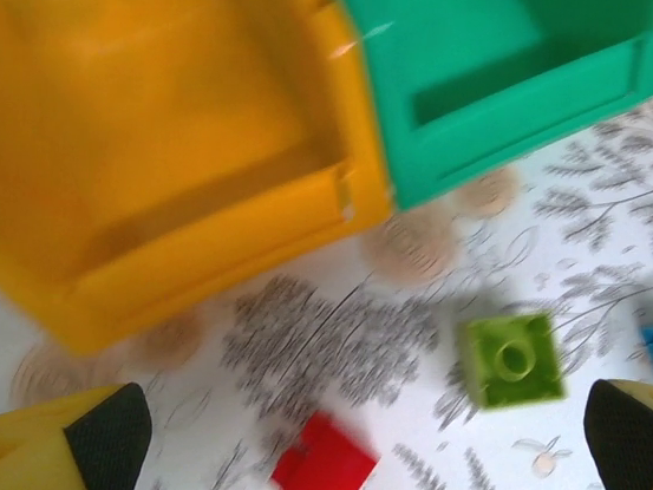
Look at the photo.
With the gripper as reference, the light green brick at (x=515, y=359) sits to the right.
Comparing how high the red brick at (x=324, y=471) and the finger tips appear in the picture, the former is lower.
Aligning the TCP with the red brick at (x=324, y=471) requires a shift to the left.
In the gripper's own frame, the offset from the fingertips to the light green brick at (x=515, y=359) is 56 millimetres right, 42 millimetres down and 62 millimetres forward.
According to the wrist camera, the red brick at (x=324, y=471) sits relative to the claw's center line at 62 millimetres down.
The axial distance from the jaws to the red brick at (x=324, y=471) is 31 millimetres.
